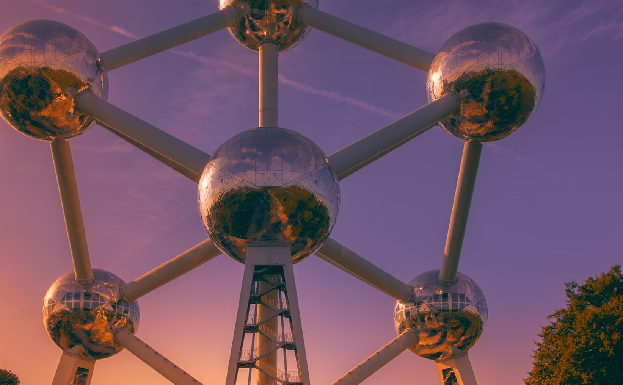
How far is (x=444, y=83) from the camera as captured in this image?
1353 inches

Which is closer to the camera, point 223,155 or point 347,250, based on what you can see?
point 223,155

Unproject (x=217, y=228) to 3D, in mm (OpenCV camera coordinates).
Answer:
(-3224, 1244, 31909)

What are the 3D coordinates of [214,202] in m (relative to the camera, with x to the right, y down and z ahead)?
(-3.25, 0.35, 30.93)

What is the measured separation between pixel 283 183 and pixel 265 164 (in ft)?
2.83

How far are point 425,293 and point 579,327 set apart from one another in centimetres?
1407

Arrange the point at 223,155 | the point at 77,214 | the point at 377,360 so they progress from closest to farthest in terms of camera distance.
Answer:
1. the point at 223,155
2. the point at 77,214
3. the point at 377,360

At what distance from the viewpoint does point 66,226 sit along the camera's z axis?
38.0m

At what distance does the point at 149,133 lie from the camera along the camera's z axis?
32637mm

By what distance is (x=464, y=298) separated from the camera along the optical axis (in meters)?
46.0

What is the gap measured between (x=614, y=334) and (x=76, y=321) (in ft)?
82.4

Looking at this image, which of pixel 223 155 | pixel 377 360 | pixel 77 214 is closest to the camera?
pixel 223 155

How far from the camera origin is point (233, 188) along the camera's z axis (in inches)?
1196

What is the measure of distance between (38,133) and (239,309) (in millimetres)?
9967

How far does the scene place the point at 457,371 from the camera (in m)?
49.4

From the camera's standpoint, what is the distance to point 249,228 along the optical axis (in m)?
31.6

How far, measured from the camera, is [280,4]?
39.0 m

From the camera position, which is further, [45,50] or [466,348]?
[466,348]

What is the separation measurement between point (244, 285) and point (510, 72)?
12.3m

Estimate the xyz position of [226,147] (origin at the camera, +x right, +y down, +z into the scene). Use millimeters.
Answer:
(-2864, -1499, 31344)

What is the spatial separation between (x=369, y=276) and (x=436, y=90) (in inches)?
442

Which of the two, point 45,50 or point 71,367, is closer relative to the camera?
point 45,50

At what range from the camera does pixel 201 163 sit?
107 ft
